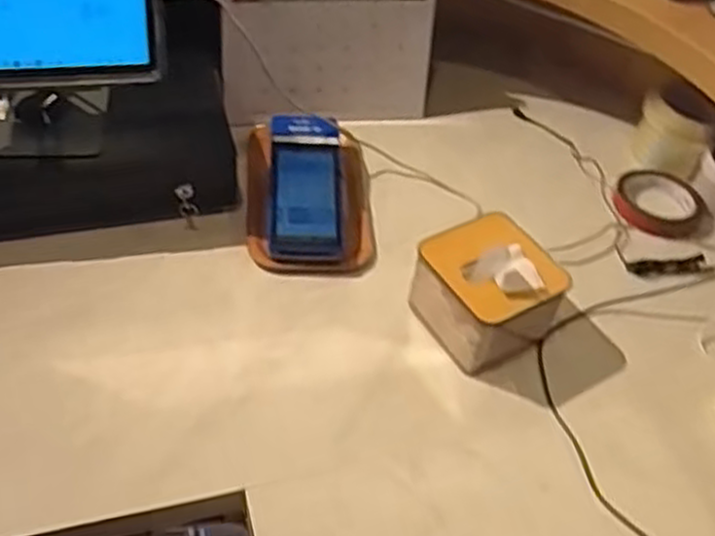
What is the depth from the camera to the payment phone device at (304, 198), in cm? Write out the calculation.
Opposite edges: (303, 114), (304, 263)
Real size across the view ≈ 16.4 cm
Size in the image = √((304 - 303)² + (263 - 114)²) = 149 px
Focal length ≈ 780 px
Distance from the camera = focal length · real size / size in the image = 780 · 16.4 / 149 = 85.9 cm
